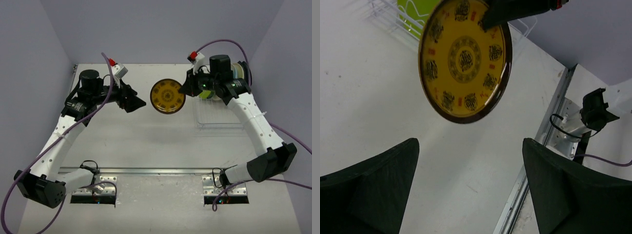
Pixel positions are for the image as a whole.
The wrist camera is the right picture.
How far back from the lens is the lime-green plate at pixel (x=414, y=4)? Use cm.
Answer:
51.8 cm.
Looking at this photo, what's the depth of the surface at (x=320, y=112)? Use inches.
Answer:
16.6 in.
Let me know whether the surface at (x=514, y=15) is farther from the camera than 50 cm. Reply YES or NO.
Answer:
NO.
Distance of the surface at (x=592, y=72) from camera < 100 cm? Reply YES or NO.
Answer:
YES.
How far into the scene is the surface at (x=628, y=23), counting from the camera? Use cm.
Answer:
60.8 cm.
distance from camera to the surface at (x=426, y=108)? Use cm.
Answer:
50.4 cm.
